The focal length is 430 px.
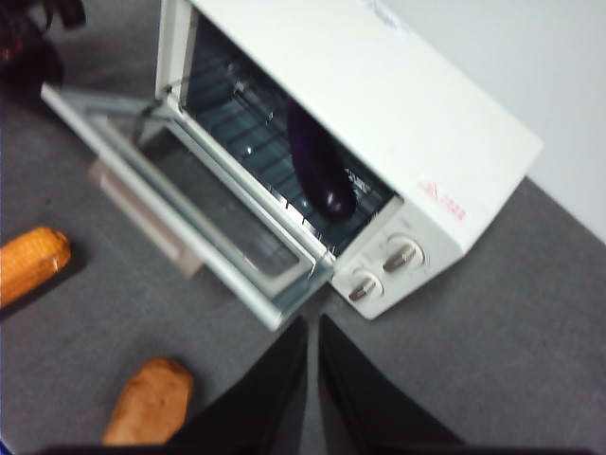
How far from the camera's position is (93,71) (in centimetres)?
55.3

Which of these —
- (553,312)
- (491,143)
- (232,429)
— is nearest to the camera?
(232,429)

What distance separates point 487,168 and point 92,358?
40.4 cm

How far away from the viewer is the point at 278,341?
0.104 m

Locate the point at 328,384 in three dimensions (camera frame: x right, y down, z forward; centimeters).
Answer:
(0.4, 3.6, 9.7)

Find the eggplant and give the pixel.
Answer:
[317,171]

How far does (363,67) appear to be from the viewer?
0.416 m

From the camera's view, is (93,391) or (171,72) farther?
(171,72)

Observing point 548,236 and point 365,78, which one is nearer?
point 365,78

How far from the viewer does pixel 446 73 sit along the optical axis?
464mm

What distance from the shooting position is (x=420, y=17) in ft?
2.383

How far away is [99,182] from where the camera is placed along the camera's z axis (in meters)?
0.433

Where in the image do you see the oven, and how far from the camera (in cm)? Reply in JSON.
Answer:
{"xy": [379, 142], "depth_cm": 36.8}

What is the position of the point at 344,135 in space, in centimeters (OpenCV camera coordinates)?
(2.8, -7.6, 35.7)

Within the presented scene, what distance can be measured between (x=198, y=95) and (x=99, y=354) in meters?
0.310

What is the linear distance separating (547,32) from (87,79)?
2.103 ft

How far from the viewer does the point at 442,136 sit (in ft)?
1.322

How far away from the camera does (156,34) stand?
2.058ft

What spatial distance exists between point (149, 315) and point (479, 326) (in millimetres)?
409
